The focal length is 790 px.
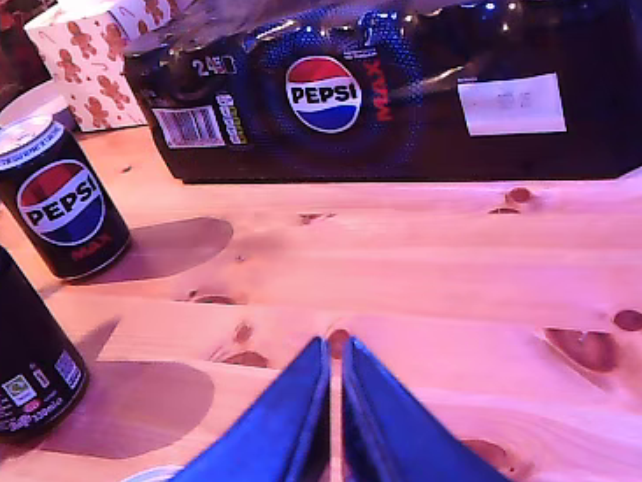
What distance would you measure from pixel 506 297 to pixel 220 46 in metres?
0.28

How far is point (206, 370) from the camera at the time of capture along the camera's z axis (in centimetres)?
46.7

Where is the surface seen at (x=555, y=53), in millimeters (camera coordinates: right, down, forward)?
(131, -105, 441)

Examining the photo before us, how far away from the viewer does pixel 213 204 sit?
62.3 centimetres

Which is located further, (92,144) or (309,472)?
(92,144)

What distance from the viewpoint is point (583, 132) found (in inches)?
18.22

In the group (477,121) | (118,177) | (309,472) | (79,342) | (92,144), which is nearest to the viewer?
(309,472)

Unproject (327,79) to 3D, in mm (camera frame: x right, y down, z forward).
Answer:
(4, -109, 528)

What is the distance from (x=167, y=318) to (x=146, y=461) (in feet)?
0.39

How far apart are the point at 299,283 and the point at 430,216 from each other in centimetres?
9.5

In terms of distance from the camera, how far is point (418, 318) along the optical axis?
0.44m

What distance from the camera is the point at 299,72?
1.763 feet

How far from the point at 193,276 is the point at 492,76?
0.24 metres

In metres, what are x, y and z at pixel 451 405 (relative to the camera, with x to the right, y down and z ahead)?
(0.062, 0.078, 0.382)

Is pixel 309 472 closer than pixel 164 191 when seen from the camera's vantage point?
Yes

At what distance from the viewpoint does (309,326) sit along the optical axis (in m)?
0.47

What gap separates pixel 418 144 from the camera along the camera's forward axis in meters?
0.52

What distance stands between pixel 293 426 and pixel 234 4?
1.844 ft

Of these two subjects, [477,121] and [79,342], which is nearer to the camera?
[477,121]

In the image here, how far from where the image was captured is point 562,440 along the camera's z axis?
34.7 centimetres

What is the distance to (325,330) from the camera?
17.99 inches

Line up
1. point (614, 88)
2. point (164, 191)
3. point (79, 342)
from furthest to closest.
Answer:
point (164, 191) > point (79, 342) > point (614, 88)

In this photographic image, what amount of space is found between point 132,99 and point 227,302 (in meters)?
0.35
